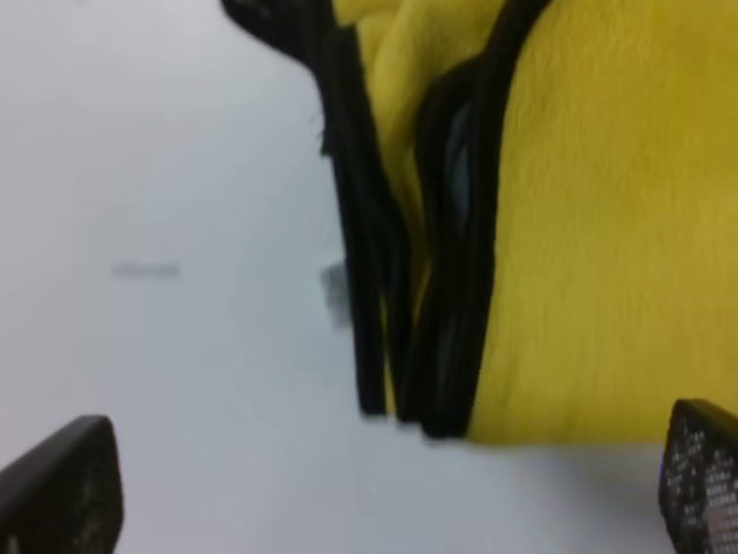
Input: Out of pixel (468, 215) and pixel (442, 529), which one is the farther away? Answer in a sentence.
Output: I think pixel (442, 529).
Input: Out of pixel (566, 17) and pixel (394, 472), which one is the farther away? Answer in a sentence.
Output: I think pixel (394, 472).
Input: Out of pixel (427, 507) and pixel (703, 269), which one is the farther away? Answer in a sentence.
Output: I think pixel (427, 507).
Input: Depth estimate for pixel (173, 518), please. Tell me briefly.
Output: 28.8cm, roughly.
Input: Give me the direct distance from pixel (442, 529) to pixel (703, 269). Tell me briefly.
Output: About 13.6cm, straight-line.
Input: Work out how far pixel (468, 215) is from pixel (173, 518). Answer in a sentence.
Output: They're about 17.9cm apart.
